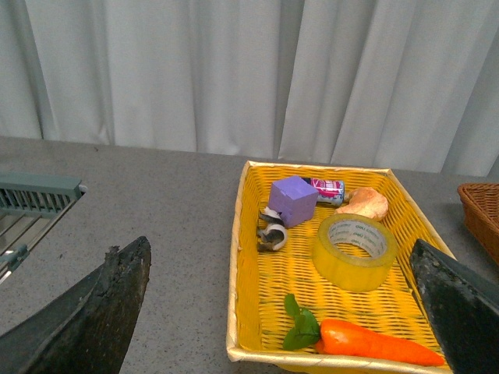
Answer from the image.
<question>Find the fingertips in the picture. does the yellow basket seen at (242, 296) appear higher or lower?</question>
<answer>Lower.</answer>
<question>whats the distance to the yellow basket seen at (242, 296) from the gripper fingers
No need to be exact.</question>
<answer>10 in.</answer>
